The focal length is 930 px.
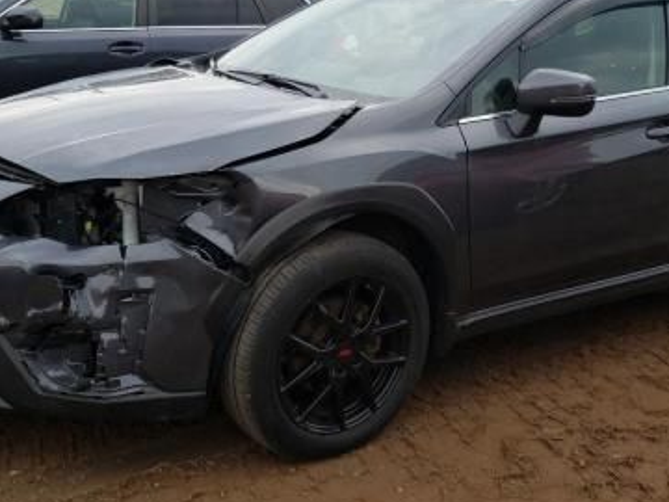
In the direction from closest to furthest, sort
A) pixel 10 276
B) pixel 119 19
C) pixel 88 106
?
pixel 10 276 → pixel 88 106 → pixel 119 19

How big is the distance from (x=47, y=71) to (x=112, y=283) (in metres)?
4.52

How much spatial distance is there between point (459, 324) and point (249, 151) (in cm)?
107

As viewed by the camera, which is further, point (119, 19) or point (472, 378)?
point (119, 19)

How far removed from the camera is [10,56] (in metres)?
6.70

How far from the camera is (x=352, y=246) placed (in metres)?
3.08

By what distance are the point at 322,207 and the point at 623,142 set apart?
1.42 m

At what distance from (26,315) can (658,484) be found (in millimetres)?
2121

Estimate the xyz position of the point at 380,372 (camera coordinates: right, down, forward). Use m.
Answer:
(0.16, 0.43, 3.28)

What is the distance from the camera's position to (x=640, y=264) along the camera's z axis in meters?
3.93

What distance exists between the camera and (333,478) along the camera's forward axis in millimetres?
3121

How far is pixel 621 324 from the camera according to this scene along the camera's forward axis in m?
4.55

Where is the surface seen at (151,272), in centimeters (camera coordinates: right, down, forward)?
(-54, 6, 278)

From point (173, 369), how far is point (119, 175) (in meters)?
0.60

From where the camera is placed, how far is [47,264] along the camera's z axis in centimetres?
275

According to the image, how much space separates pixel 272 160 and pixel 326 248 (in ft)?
1.11

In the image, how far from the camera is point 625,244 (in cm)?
381

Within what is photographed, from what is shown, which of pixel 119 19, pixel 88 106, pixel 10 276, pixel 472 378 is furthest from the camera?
pixel 119 19

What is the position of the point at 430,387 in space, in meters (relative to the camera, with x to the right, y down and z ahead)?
(0.39, 0.55, 3.80)

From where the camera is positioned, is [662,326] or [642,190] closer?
[642,190]

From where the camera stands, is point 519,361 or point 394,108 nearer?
point 394,108

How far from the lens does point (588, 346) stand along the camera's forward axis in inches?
168

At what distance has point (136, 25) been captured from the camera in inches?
281
